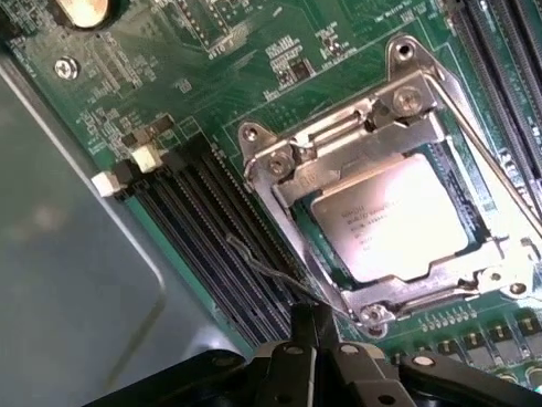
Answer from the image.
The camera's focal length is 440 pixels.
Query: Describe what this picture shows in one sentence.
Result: A black gripper is positioned over a green computer motherboard with a processor held in a metal socket frame and black memory slots on either side.
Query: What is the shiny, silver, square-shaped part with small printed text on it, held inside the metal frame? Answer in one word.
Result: Processor
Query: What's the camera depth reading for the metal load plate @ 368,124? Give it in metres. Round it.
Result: 0.14
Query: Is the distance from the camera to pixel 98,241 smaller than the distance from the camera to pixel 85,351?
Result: No
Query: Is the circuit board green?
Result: Yes, the circuit board is green.
